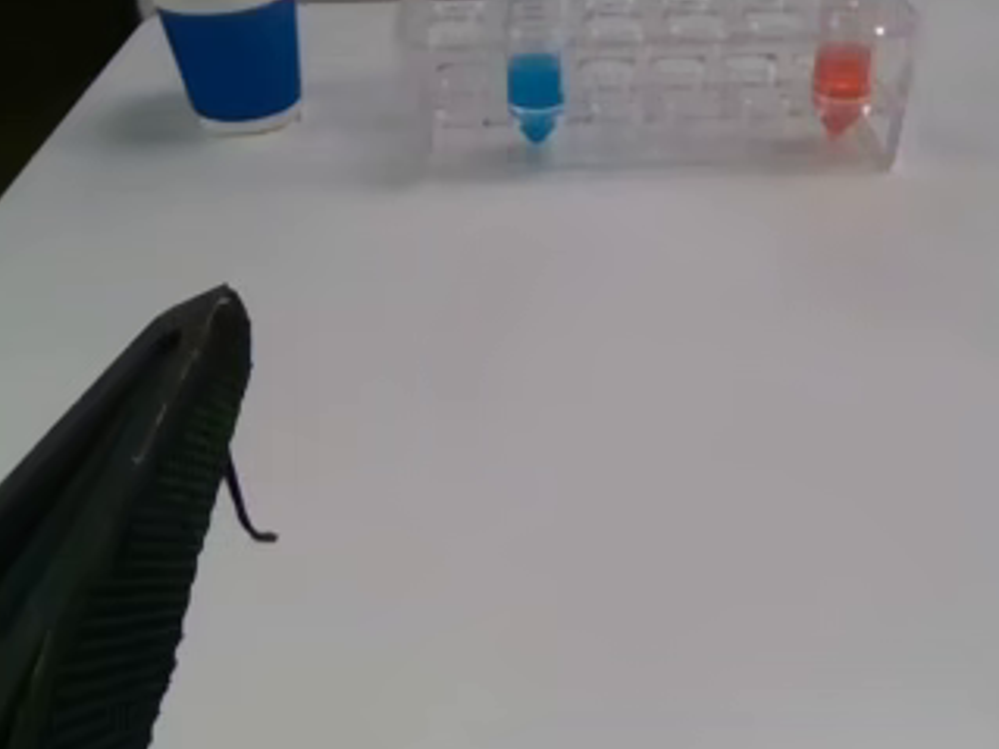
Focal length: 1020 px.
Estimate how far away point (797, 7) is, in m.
0.49
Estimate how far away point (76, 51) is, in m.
2.58
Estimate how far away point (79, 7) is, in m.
2.81
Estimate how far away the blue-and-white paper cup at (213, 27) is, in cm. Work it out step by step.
Actual size: about 6.2 cm
Endpoints: (168, 30), (296, 23)
Size in pixels = sqrt((296 - 168)^2 + (30 - 23)^2) = 128 px
Distance = focal length * actual size / size in pixels = 1020 * 6.2 / 128 = 49.4 cm
